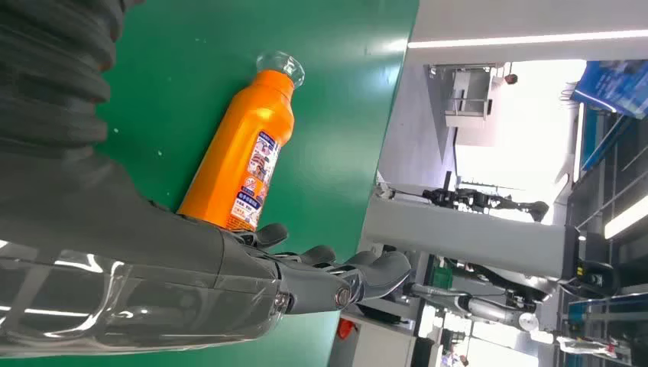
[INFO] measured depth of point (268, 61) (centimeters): 43.9
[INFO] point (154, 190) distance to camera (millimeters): 326
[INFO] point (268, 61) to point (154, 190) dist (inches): 8.9
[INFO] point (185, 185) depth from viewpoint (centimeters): 35.9
